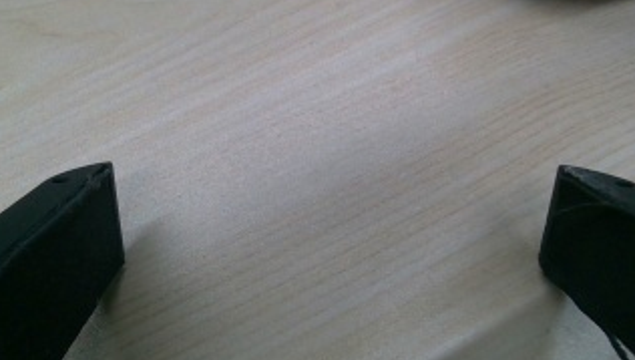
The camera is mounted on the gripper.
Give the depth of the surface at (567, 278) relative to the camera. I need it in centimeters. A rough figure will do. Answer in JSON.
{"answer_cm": 9}
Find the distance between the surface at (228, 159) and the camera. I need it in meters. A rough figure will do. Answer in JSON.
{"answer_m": 0.11}
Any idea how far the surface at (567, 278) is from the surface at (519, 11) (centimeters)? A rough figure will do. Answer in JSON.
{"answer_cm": 9}
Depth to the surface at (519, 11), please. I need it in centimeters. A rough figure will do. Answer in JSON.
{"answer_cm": 13}
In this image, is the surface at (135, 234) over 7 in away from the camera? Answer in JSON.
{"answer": false}
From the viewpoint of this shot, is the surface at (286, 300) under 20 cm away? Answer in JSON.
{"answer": true}
